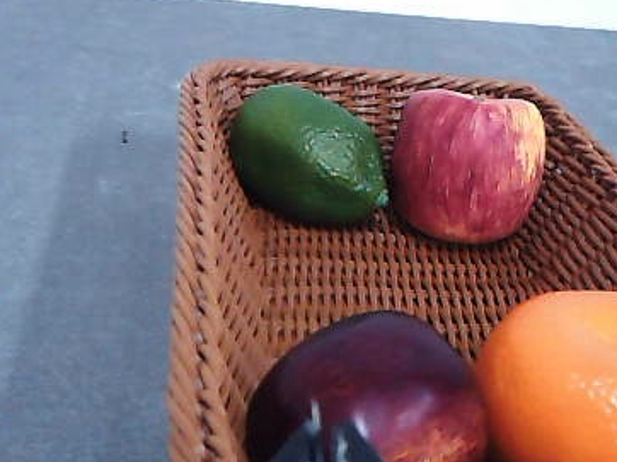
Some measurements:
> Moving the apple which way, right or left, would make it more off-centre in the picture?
right
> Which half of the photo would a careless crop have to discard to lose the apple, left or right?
right
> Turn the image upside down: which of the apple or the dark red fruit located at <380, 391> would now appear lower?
the apple
